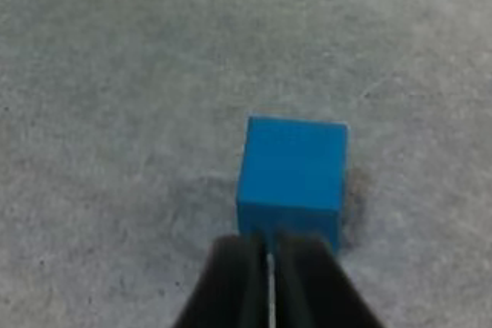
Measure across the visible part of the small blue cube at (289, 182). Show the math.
True span ≈ 4.1 cm
Edge pixels: (237, 178), (344, 188)
Span in the image = √((344 - 237)² + (188 - 178)²) = 107 px
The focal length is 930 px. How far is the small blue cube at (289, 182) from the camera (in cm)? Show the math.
Depth = focal length · true span / span in the image = 930 · 4.1 / 107 = 35.6 cm
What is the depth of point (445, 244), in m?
0.370
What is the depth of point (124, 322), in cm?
35.5
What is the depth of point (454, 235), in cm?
37.2
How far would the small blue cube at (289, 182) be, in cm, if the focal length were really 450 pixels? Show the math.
Depth = focal length · true span / span in the image = 450 · 4.1 / 107 = 17.2 cm
